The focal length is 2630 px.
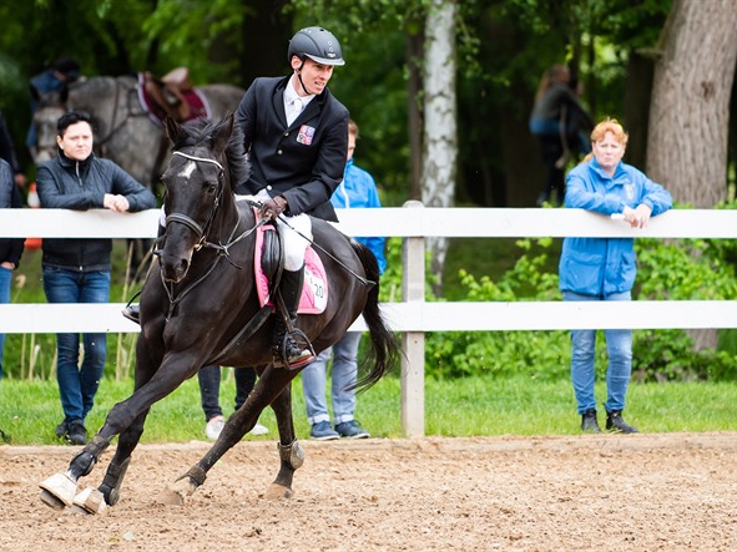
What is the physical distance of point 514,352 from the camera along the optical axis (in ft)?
79.9

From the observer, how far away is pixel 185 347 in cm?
1338

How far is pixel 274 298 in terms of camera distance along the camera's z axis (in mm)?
14484

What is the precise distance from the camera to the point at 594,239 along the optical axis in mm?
19048

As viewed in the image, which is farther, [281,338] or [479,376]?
[479,376]

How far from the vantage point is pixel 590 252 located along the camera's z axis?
19.1 meters

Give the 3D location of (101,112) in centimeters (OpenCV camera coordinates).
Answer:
(-363, -222, 3584)

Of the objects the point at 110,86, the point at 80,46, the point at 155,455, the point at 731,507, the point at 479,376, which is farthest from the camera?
the point at 80,46

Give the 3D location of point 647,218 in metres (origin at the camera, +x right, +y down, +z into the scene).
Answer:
(2.01, -0.41, 18.94)

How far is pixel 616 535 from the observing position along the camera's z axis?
1266 centimetres

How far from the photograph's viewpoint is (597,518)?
1345 centimetres

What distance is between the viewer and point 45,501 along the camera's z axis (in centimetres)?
1249

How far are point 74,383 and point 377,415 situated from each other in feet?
10.9

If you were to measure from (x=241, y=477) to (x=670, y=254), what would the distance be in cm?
809

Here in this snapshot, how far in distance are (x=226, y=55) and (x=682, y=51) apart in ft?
85.2

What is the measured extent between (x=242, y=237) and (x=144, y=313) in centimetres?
72

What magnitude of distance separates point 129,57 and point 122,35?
891 millimetres

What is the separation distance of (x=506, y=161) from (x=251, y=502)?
32811 millimetres

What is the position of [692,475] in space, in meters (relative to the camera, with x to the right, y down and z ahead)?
(2.03, 1.25, 16.47)

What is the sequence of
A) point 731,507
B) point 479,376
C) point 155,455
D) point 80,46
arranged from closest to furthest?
point 731,507 < point 155,455 < point 479,376 < point 80,46

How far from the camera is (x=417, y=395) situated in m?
18.5

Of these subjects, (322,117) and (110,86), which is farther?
(110,86)

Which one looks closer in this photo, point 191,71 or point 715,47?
point 715,47
